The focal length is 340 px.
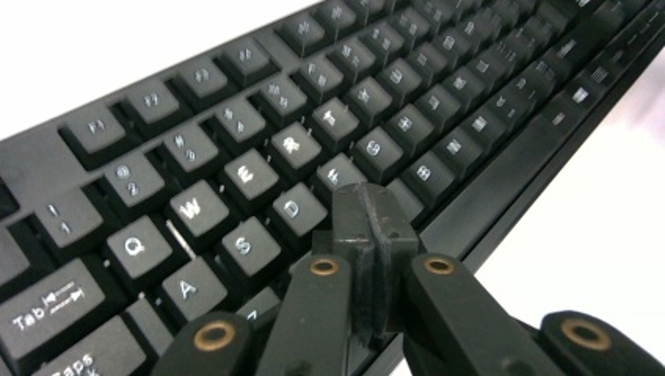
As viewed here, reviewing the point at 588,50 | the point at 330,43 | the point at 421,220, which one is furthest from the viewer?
the point at 588,50

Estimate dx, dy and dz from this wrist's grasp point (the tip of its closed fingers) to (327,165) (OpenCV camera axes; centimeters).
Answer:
(-1.2, -1.4, 0.1)

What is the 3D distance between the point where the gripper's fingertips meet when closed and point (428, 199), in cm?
2.4

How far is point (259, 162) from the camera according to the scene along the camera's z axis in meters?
0.109

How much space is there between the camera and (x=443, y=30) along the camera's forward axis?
16.1 cm

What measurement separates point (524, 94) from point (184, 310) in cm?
15.8

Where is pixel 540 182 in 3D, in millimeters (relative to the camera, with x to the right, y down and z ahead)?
(86, -2, 138)

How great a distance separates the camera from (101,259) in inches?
3.67

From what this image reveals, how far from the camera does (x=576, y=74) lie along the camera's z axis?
0.563 ft

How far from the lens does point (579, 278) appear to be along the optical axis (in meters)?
0.139

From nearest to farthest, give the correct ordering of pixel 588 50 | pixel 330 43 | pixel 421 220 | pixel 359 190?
1. pixel 359 190
2. pixel 421 220
3. pixel 330 43
4. pixel 588 50

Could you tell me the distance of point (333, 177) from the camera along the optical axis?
0.368 ft

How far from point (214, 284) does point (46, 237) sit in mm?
47

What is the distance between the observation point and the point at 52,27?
140 mm

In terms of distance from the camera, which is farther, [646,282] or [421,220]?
[646,282]

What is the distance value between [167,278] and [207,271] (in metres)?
0.013

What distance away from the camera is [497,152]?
0.454ft

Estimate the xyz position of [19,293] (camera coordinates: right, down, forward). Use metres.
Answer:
(-0.079, 0.027, 0.086)

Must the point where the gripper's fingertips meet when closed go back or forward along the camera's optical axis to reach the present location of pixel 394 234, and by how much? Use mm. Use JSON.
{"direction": "back", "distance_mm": 37}

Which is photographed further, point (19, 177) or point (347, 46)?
point (347, 46)

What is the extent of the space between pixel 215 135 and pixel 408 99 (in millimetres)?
76

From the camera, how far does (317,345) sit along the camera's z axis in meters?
0.050

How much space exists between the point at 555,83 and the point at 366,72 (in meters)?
0.096

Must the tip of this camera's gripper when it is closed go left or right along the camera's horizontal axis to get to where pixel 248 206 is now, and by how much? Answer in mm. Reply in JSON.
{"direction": "left", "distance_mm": 36}

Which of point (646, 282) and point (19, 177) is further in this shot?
point (646, 282)

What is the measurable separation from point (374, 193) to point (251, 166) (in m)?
0.042

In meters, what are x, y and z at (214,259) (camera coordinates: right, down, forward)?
(-0.034, 0.021, 0.099)
